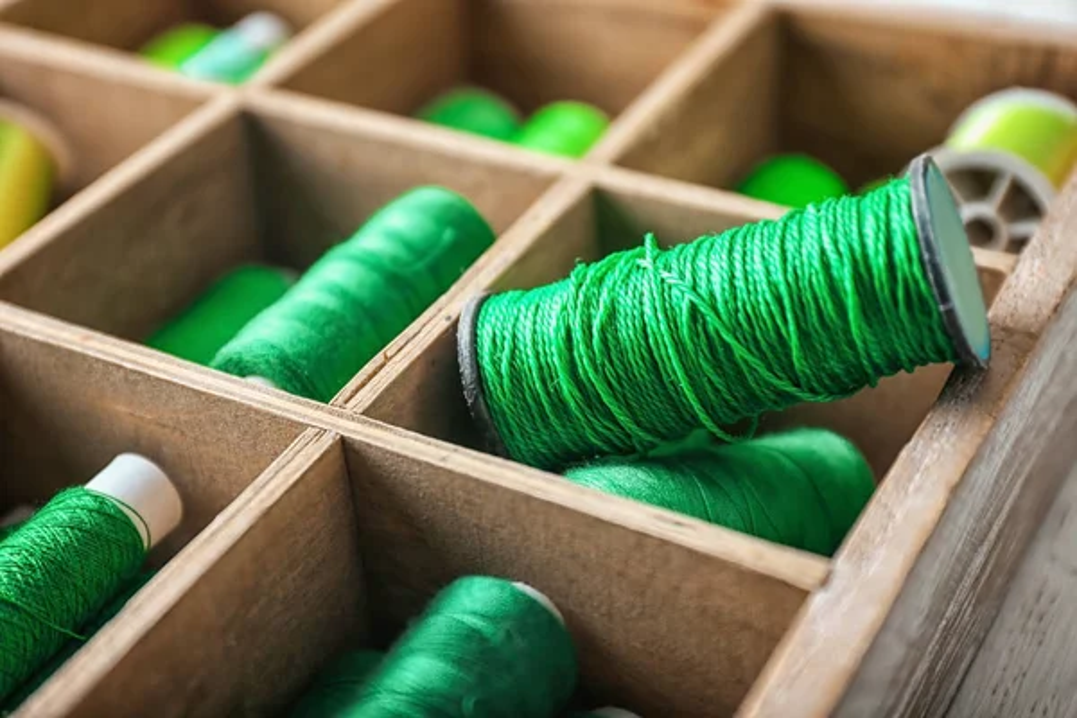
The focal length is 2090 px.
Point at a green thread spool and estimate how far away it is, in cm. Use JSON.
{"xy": [724, 327], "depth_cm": 25.3}
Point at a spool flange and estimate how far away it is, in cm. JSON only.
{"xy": [997, 196], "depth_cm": 33.0}
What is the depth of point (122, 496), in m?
0.268
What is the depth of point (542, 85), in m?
0.393
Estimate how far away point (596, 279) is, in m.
0.264
